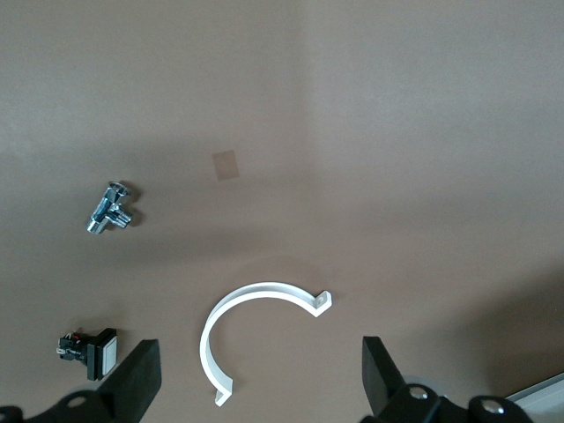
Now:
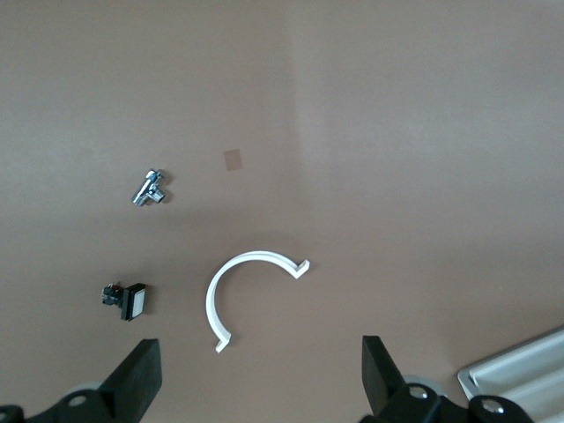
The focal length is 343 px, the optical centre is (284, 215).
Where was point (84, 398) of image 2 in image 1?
on the gripper
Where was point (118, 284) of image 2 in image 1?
[79, 330]
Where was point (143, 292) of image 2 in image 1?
[114, 341]
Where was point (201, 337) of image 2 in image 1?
[195, 385]
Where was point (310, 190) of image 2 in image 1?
[332, 203]
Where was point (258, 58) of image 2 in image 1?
[258, 15]
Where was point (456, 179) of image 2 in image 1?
[517, 183]
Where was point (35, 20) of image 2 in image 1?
out of view
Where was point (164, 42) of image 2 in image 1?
out of view
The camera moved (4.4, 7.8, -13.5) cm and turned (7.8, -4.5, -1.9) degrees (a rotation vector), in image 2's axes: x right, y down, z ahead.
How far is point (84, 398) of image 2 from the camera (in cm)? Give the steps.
Same point in image 1: it moves with the camera, so can't triangulate
Estimated depth ≈ 10.5 cm
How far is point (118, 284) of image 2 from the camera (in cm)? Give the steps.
Same point in image 1: (79, 330)
Lens distortion: small
Without the rotation = (79, 330) rotated by (-7.8, 4.5, 1.9) degrees = (100, 372)
Disparity in y = 372 - 284 = 88 px
Pixels from centre = 372 - 215 = 157 px
Depth = (focal length · move down - pixels from centre · move ahead) / disparity = (343 · 7.8 - 157 · (-13.5)) / 88 = (2675.4 - (-2119.5)) / 88 = 4794.9 / 88 = 54.5 cm
